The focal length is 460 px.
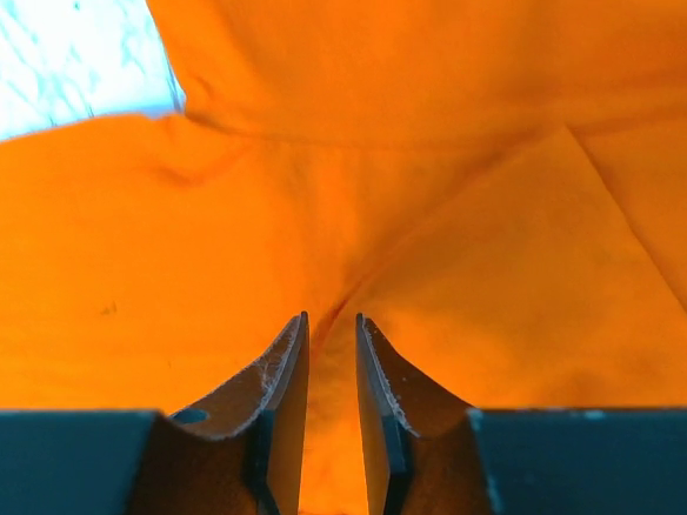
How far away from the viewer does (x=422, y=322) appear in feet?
0.526

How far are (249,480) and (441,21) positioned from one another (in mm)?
124

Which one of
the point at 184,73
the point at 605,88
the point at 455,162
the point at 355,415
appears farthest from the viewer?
the point at 355,415

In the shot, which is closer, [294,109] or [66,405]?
[294,109]

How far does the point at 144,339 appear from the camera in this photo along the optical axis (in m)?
0.217

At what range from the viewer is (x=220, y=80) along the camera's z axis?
15.9cm

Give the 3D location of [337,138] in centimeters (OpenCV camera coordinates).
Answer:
(-0.2, -3.9, 15.2)

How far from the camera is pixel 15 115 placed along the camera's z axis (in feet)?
0.655

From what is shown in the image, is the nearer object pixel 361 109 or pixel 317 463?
pixel 361 109

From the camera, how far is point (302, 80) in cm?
14.9

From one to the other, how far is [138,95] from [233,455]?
6.33 inches

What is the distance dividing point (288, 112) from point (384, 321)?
0.080 meters

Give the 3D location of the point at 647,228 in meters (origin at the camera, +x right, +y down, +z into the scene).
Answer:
(0.085, -0.008, 0.129)

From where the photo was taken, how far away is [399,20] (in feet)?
0.438

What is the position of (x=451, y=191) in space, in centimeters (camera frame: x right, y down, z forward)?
(3.4, -2.1, 14.6)

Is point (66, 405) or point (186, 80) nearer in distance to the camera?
point (186, 80)

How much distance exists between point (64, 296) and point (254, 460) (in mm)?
202

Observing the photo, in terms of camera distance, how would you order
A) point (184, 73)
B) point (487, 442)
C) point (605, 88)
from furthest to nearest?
point (184, 73)
point (605, 88)
point (487, 442)

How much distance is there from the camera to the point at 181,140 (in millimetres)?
172

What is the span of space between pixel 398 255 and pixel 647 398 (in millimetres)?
89

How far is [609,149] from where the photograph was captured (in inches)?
4.92

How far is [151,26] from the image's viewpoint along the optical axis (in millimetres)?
164

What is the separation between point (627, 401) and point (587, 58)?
0.340 ft
